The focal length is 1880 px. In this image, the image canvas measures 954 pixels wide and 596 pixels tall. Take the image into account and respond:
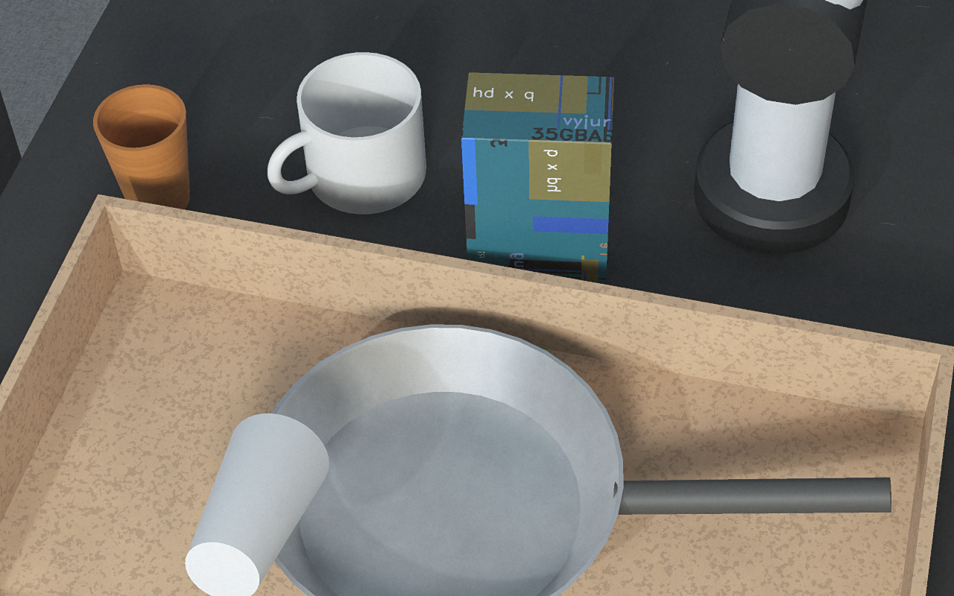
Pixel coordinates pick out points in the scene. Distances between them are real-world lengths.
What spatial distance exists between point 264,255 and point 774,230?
365 millimetres

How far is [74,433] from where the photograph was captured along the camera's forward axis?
4.228 ft

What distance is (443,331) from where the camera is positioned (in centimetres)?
128.2

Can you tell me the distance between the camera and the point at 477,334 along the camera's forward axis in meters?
1.28

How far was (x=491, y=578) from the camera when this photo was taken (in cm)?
120.3

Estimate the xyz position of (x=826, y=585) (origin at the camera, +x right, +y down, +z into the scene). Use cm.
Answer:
(22.3, 18.3, 119.8)

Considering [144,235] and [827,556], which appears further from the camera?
[144,235]

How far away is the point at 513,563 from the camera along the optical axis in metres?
1.21

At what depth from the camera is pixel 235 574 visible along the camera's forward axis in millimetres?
1098

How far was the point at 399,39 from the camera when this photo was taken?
60.31 inches

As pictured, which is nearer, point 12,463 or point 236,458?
point 236,458

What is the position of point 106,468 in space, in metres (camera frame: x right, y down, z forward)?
(-0.251, 0.115, 1.270)

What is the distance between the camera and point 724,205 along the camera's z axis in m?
1.36

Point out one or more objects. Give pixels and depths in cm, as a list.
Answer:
- mug [358,111]: 145.1 cm

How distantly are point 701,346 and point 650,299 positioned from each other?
0.174 feet

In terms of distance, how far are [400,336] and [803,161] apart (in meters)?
0.31

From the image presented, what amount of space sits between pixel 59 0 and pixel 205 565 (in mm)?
1948

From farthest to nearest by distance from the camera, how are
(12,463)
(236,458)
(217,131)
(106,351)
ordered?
(217,131)
(106,351)
(12,463)
(236,458)
